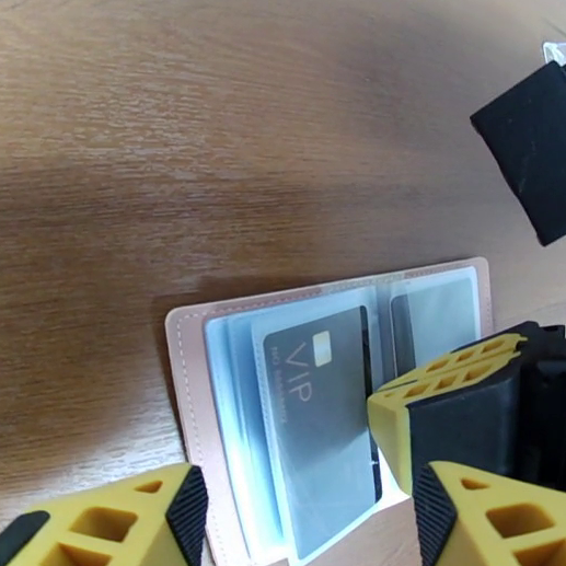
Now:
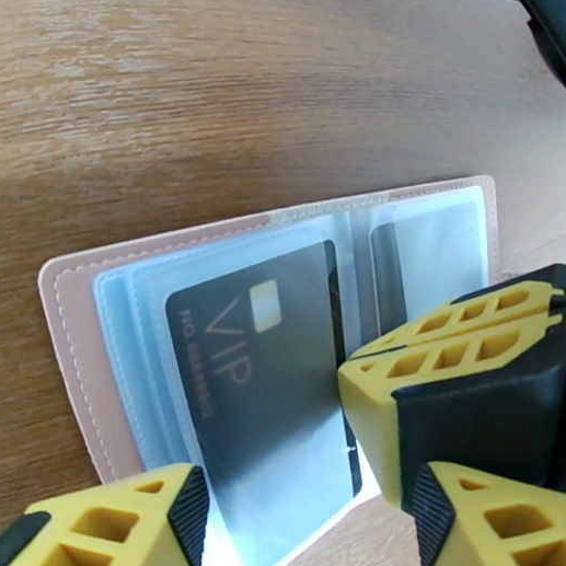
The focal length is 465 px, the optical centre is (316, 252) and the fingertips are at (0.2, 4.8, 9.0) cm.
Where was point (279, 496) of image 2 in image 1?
[323, 490]
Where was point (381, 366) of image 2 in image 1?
[399, 393]
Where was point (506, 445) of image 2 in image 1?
[481, 433]
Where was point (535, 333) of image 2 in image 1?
[502, 362]
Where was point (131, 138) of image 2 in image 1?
[228, 226]
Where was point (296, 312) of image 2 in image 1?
[341, 354]
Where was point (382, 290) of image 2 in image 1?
[398, 344]
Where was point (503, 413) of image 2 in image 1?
[477, 409]
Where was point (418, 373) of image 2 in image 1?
[424, 393]
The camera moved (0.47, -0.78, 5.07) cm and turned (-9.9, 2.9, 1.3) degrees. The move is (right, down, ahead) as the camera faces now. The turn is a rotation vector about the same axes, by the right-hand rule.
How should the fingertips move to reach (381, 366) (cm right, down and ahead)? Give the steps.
In image 1: (399, 393)
Lens distortion: too large to triangulate
Depth: about 11.5 cm
Right of the camera = (x - centre x) * depth / focal length = (381 - 316) * 11.5 / 465 = 1.6 cm
Down from the camera = (y - centre y) * depth / focal length = (366 - 252) * 11.5 / 465 = 2.8 cm
Offset = (right, down, depth) - fingertips = (1.6, 2.8, 11.5) - (0.2, 4.8, 9.0) = (1.4, -2.0, 2.5) cm
Is that point where the fingertips would close? no
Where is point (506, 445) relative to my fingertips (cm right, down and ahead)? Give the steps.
In image 1: (481, 433)
Lens distortion: small
With the camera's turn undone = (481, 433) rotated by (9.9, -2.9, -1.3) degrees = (451, 340)
Disparity in y = 340 - 445 = -105 px
Pixels from centre = 340 - 252 = 88 px
Depth = (focal length * move down - pixels from centre * move ahead) / disparity = (465 * (-0.78) - 88 * 5.07) / (-105) = (-362.7 - 446.16) / (-105) = -808.86 / (-105) = 7.7 cm
Right of the camera: about 3.6 cm
Down from the camera: about 3.7 cm
Offset = (right, down, depth) - fingertips = (3.6, 3.7, 7.7) - (0.2, 4.8, 9.0) = (3.4, -1.1, -1.3) cm
Is that point where the fingertips would close? maybe
